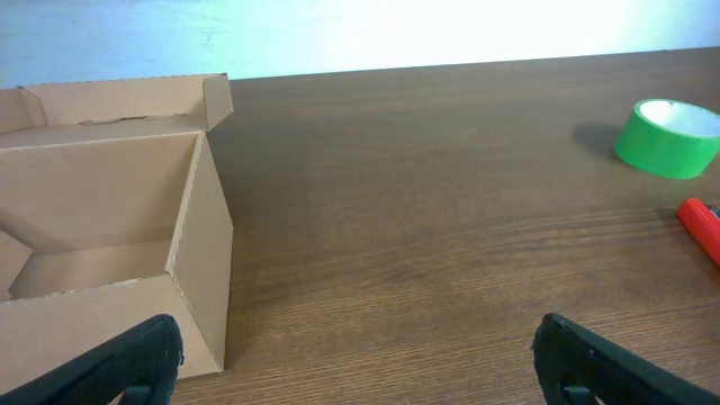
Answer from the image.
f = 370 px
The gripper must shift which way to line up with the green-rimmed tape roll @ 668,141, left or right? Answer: right
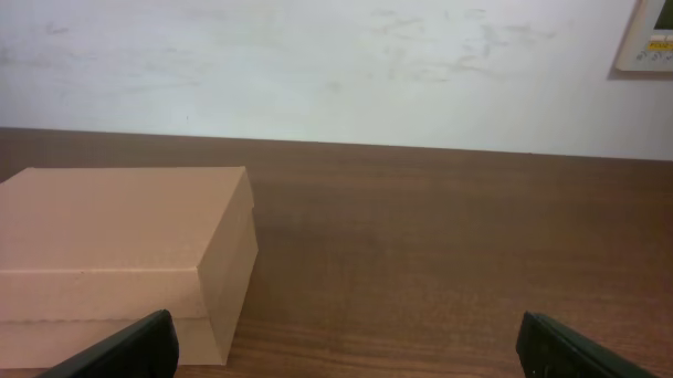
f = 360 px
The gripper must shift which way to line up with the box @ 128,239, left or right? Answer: left
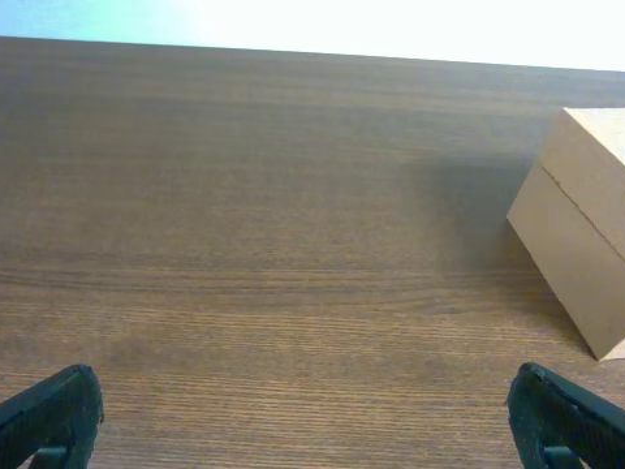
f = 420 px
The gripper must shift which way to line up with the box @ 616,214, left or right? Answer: right
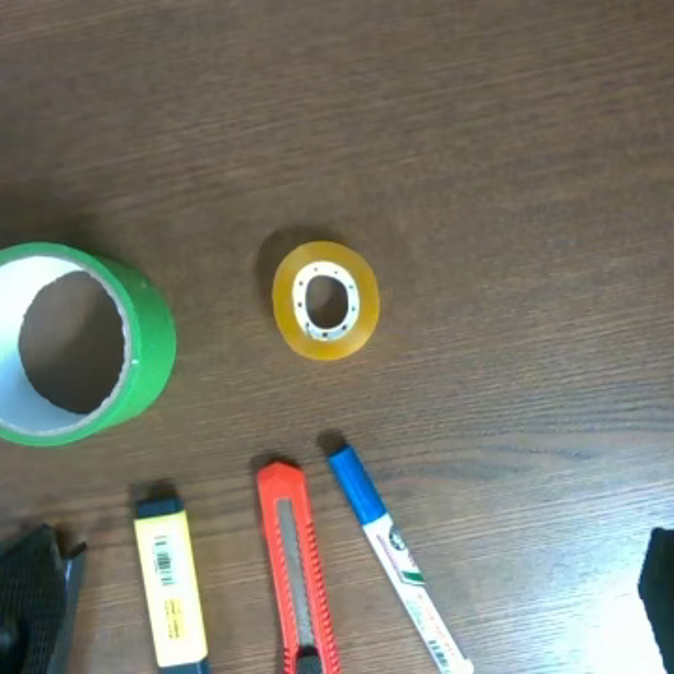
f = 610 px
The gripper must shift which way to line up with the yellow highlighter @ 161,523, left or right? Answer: left
